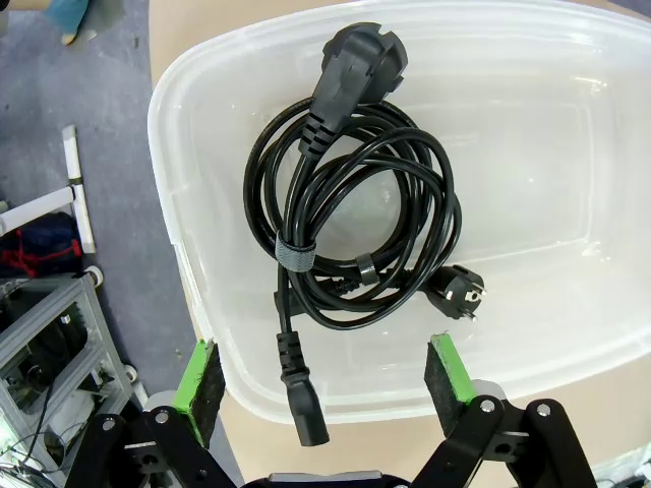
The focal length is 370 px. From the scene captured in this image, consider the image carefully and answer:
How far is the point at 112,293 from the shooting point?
1.356 m

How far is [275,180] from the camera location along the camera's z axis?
24.0 centimetres

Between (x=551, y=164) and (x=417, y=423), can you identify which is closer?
(x=551, y=164)

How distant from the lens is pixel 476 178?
0.255 meters

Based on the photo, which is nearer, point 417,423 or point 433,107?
point 433,107

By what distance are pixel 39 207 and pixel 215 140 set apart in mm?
1197

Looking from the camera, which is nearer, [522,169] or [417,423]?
[522,169]

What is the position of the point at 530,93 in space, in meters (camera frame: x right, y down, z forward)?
(0.150, -0.115, 0.223)

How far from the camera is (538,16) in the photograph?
0.130m

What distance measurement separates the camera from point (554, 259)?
0.887 feet

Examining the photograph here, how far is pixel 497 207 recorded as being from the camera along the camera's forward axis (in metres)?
0.263

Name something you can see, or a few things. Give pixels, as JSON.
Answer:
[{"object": "clear bin", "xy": [570, 337]}, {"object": "bundled power cable", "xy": [346, 225]}]

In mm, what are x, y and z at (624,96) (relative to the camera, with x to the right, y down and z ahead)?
(227, -117, 194)

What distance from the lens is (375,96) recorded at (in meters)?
0.143

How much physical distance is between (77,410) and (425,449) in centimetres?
172.0

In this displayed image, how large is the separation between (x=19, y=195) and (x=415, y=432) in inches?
69.38

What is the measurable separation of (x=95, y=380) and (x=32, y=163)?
0.963m

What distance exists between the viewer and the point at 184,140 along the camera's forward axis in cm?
16.4
